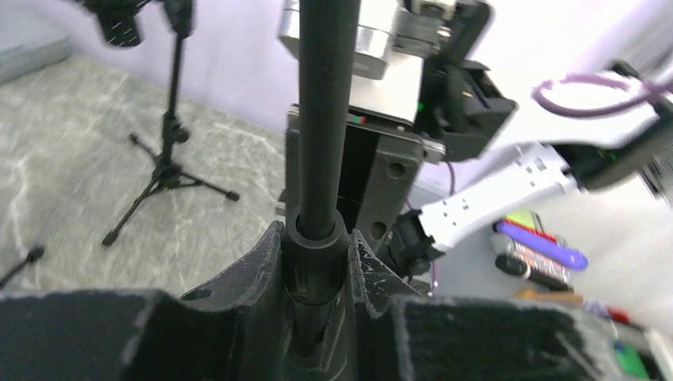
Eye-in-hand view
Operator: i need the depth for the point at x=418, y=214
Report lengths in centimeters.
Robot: 50.5 cm.
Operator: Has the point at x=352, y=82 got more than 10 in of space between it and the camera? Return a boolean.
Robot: False
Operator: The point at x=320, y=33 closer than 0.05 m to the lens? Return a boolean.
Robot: False
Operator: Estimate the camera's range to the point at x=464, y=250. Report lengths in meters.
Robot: 0.746 m.
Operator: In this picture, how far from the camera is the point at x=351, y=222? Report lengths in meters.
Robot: 0.175 m.
